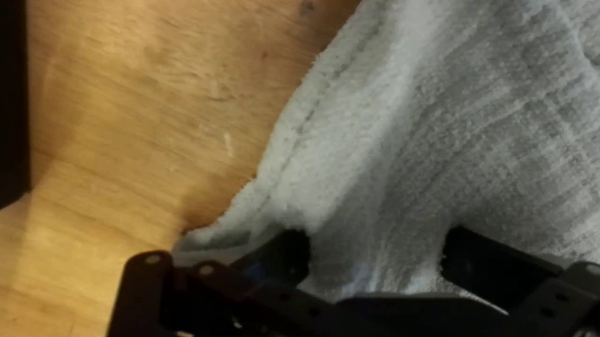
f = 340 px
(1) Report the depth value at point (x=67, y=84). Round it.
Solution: 12 cm
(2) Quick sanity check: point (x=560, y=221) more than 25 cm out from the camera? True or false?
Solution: False
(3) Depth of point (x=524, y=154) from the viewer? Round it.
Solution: 12 cm
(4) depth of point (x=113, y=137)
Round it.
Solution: 13 cm
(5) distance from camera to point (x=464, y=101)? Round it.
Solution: 12 cm
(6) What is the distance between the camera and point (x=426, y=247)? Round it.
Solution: 14 cm
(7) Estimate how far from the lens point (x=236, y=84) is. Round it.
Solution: 12 cm
